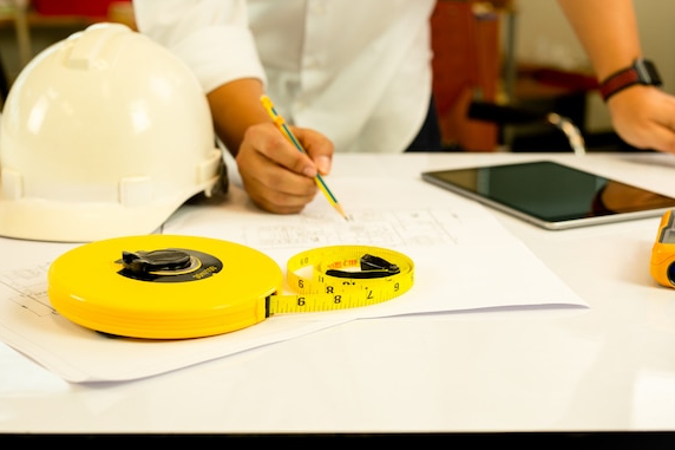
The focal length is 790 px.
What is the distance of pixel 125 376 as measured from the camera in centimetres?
47

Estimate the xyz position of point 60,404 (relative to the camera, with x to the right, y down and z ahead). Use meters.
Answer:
(-0.16, 0.10, 0.44)

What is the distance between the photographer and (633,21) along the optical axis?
1.19 metres

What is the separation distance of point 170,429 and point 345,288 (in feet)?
0.68

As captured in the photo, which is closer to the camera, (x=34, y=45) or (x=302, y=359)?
(x=302, y=359)

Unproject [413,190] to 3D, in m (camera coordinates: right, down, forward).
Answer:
(0.09, -0.04, 0.94)

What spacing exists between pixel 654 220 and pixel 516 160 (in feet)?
1.07

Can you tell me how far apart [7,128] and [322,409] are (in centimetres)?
48

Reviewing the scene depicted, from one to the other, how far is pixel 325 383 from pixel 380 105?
93cm

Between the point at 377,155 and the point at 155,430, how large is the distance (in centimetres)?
78

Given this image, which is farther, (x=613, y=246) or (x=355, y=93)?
(x=355, y=93)

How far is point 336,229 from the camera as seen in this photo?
30.7 inches

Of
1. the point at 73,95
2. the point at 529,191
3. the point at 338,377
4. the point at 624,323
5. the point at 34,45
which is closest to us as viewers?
the point at 338,377

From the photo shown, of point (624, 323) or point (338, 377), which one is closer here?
point (338, 377)

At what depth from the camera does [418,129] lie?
1.39 meters

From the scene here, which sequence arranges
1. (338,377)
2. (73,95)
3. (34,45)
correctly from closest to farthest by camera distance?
1. (338,377)
2. (73,95)
3. (34,45)

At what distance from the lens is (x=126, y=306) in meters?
0.50

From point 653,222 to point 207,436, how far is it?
582 mm

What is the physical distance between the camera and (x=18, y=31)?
3622mm

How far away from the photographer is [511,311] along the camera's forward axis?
591 millimetres

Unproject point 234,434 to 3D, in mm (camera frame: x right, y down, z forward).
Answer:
(-55, 110, 417)

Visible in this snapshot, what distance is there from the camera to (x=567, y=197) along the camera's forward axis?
89 centimetres

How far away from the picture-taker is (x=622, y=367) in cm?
50
